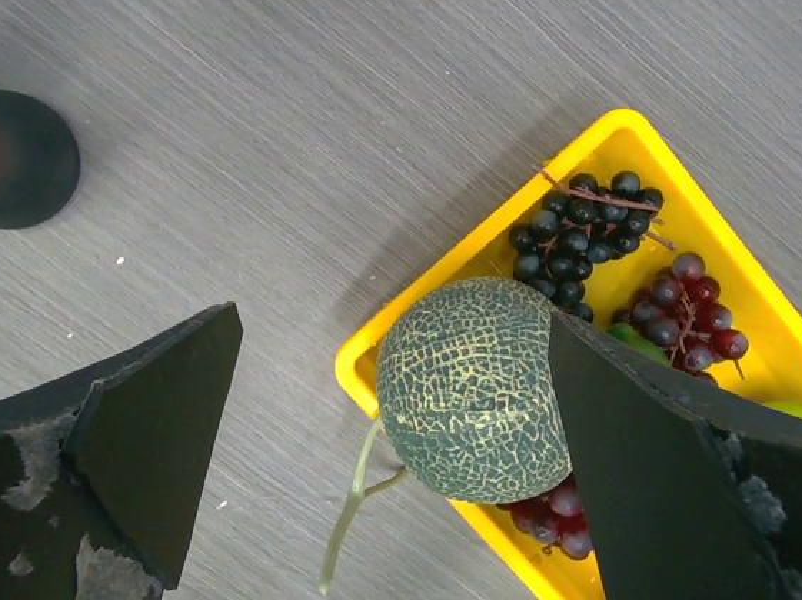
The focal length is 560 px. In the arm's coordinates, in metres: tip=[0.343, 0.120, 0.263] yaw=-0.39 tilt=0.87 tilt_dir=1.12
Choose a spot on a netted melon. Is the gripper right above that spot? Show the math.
Netted melon: at (471, 417)
Spot straight below the gripper: (368, 279)
Error right in the image ~ 0.043 m
Error up in the image ~ -0.056 m
Image right, in the arm's axes = (cos(yaw), sin(yaw)) = (cos(-0.39), sin(-0.39)) = (0.925, -0.380)
Image up, in the arm's axes = (-sin(yaw), cos(yaw)) = (0.380, 0.925)
Move = error right * image right + error up * image up = 0.043 * (0.925, -0.380) + (-0.056) * (0.380, 0.925) = (0.018, -0.068) m
Goal = tip + move = (0.343, 0.120) + (0.018, -0.068) = (0.361, 0.052) m
Length of the move = sqrt(0.018**2 + (-0.068)**2) = 0.070 m
Lined up (within 0.02 m)? 0.070 >= 0.02, so no
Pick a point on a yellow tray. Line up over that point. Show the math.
Yellow tray: at (788, 365)
Spot straight below the gripper: (368, 279)
Error right in the image ~ 0.293 m
Error up in the image ~ -0.057 m
Image right, in the arm's axes = (cos(yaw), sin(yaw)) = (cos(-0.39), sin(-0.39)) = (0.925, -0.380)
Image up, in the arm's axes = (-sin(yaw), cos(yaw)) = (0.380, 0.925)
Move = error right * image right + error up * image up = 0.293 * (0.925, -0.380) + (-0.057) * (0.380, 0.925) = (0.249, -0.164) m
Goal = tip + move = (0.343, 0.120) + (0.249, -0.164) = (0.592, -0.044) m
Length of the move = sqrt(0.249**2 + (-0.164)**2) = 0.298 m
Lined up before the move (within 0.02 m)? 0.298 >= 0.02, so no
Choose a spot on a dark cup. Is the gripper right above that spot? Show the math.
Dark cup: at (9, 150)
Spot straight below the gripper: (368, 279)
Error right in the image ~ -0.200 m
Error up in the image ~ 0.073 m
Image right, in the arm's axes = (cos(yaw), sin(yaw)) = (cos(-0.39), sin(-0.39)) = (0.925, -0.380)
Image up, in the arm's axes = (-sin(yaw), cos(yaw)) = (0.380, 0.925)
Move = error right * image right + error up * image up = -0.200 * (0.925, -0.380) + 0.073 * (0.380, 0.925) = (-0.157, 0.144) m
Goal = tip + move = (0.343, 0.120) + (-0.157, 0.144) = (0.186, 0.264) m
Length of the move = sqrt((-0.157)**2 + 0.144**2) = 0.213 m
Lined up (within 0.02 m)? 0.213 >= 0.02, so no
